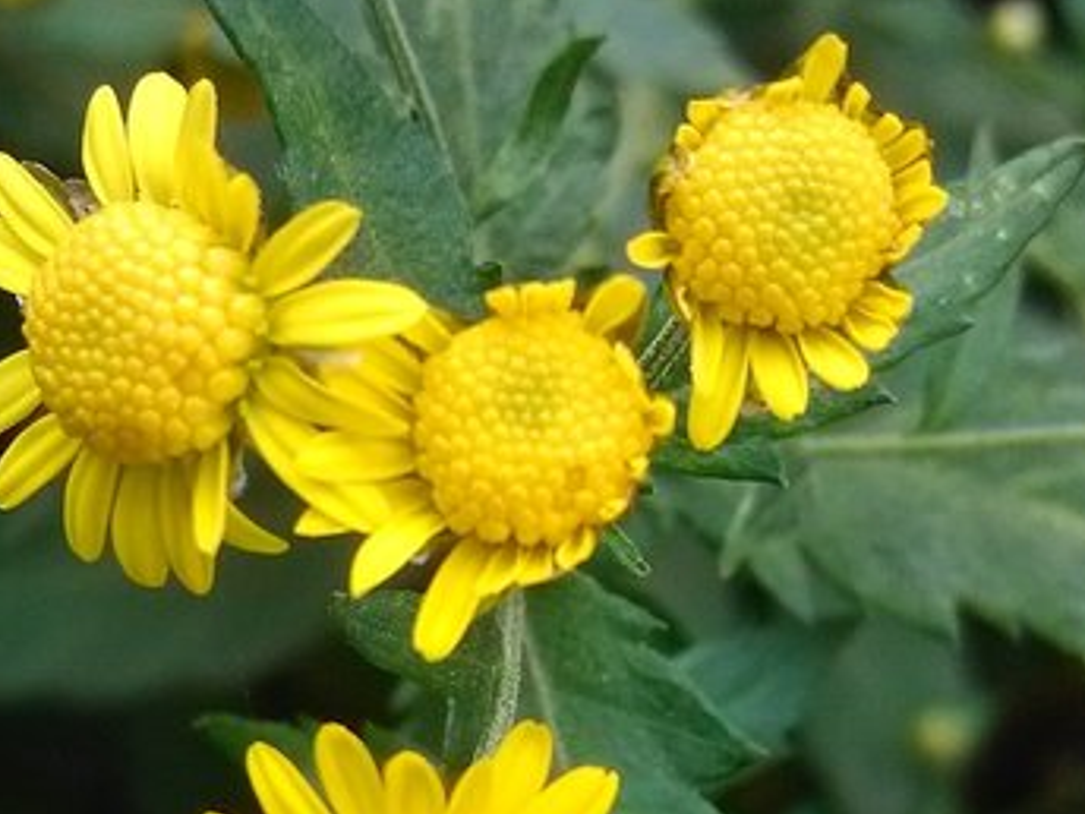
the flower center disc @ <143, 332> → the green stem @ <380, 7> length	25 millimetres
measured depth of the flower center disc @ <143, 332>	176 millimetres
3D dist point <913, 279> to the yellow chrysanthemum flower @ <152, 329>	38 millimetres
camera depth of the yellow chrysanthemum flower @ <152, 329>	176 millimetres
